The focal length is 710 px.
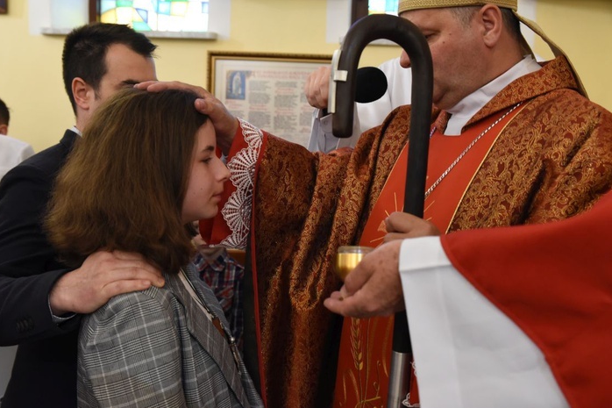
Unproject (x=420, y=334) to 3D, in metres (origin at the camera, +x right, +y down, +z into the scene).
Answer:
(0.22, 0.26, 1.40)

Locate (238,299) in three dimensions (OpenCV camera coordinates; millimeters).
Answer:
(-310, 441, 3287)

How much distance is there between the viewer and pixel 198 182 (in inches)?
69.4

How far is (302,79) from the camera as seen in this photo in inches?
210

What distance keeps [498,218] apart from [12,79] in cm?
494

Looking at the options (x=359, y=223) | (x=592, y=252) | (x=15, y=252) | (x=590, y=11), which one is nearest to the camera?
(x=592, y=252)

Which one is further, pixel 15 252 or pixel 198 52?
pixel 198 52

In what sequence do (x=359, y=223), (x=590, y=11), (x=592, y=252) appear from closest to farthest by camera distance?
(x=592, y=252)
(x=359, y=223)
(x=590, y=11)

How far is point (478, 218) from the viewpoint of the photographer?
183cm

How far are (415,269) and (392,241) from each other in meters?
0.07

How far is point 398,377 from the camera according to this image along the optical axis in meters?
1.41

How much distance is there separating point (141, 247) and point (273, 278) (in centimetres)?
57

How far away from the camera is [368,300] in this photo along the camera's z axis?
1.42 meters

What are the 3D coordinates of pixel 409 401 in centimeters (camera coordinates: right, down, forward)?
(24, 46, 168)

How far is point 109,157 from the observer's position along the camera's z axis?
168 cm

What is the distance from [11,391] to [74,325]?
1.06 feet

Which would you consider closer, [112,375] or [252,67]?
[112,375]

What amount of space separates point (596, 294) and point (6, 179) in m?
1.46

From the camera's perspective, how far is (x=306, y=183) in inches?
85.9

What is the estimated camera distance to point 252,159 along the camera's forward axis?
211 centimetres

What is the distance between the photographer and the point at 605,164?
160 centimetres

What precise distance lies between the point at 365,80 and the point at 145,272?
864mm

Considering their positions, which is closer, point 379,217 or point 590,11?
point 379,217
